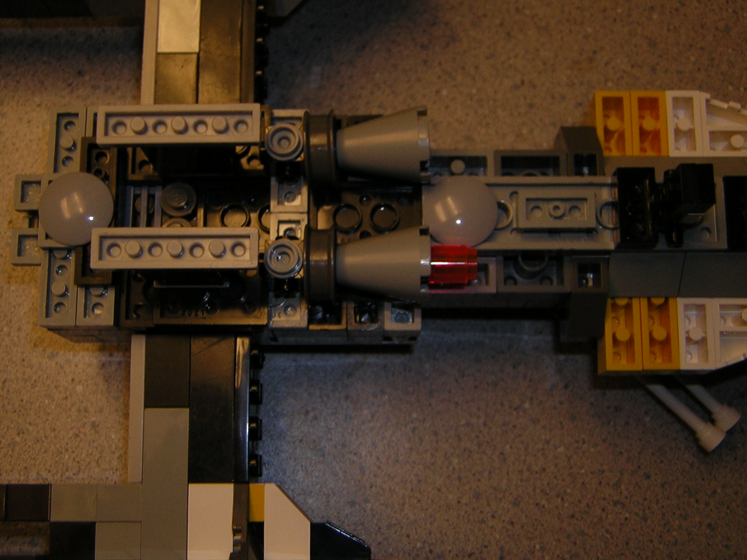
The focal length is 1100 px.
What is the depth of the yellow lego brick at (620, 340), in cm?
24.7
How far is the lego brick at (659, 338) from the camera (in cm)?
24.6
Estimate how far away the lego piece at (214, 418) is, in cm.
23.9
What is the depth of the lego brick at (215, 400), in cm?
23.9
